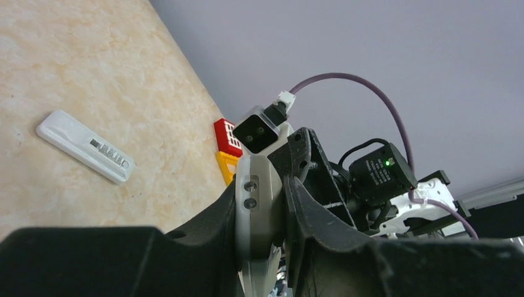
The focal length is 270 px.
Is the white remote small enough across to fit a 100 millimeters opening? yes
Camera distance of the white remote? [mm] 354
